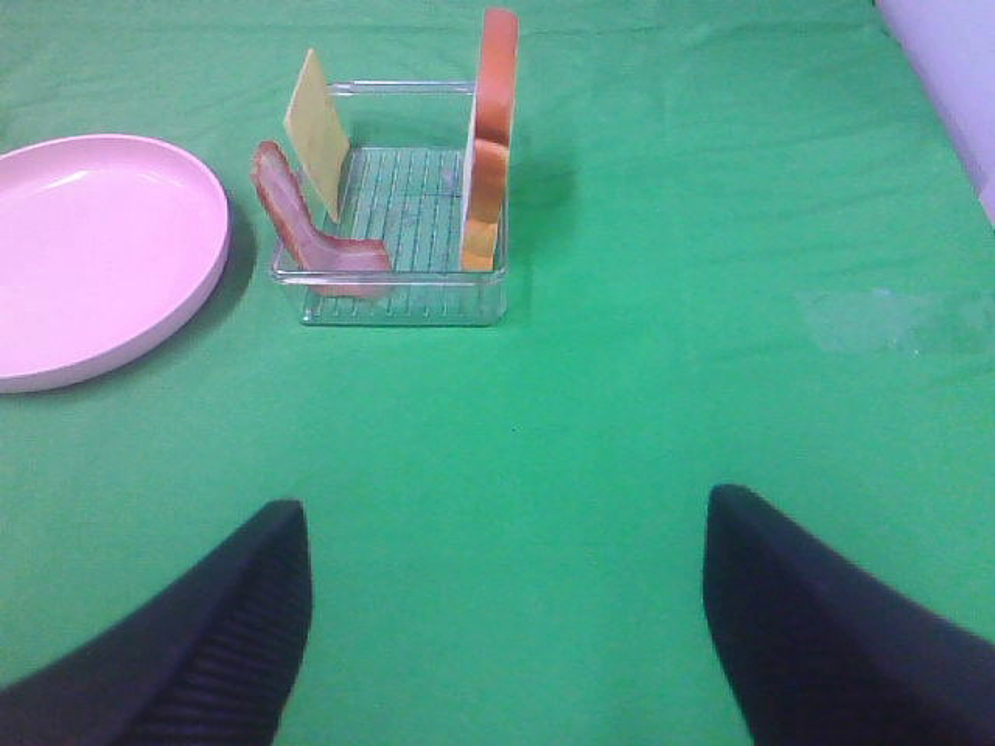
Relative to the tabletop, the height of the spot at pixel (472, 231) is 3.5 cm.
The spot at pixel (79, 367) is 2.1 cm above the tabletop.
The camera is 35.4 cm above the tabletop.
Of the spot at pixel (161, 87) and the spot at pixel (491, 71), the spot at pixel (491, 71) is higher.
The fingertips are 24.0 cm off the tabletop.
